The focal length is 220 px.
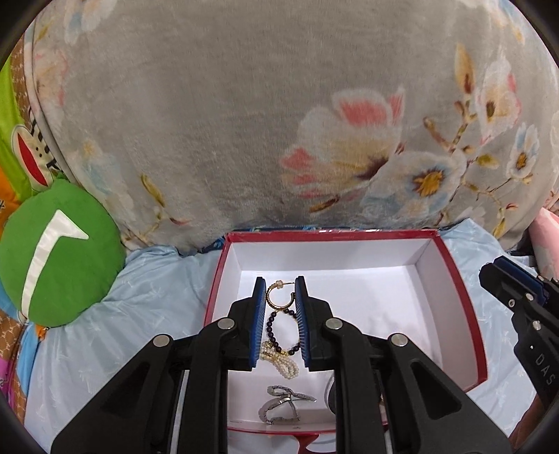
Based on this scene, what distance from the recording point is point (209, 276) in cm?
35.3

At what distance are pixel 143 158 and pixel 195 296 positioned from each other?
238 millimetres

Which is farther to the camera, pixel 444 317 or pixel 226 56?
pixel 444 317

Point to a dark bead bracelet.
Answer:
(283, 332)

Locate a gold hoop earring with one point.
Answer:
[278, 297]

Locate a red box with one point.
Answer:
(468, 314)

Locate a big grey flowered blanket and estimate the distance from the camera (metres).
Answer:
(280,122), 0.246 metres

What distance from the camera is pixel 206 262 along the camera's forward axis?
371mm

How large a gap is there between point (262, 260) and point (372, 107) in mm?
272

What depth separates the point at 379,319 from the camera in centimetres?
27.5

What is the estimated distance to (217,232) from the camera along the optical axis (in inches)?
15.60

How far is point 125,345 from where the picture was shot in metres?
0.248

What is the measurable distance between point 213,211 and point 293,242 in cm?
15.5

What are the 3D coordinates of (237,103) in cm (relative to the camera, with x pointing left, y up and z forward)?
(5.1, 14.9, 22.6)

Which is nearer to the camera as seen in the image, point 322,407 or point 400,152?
point 322,407

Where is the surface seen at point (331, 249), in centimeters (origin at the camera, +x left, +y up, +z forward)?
(-7.6, -3.3, 30.9)

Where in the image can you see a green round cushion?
[59,254]

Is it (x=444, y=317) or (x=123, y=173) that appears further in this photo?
(x=123, y=173)

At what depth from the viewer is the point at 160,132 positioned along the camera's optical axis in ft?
0.807

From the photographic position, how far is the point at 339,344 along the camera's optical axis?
6.5 cm

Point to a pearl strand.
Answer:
[287, 365]

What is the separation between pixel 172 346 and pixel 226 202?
0.306 m

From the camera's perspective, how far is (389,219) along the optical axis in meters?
0.383
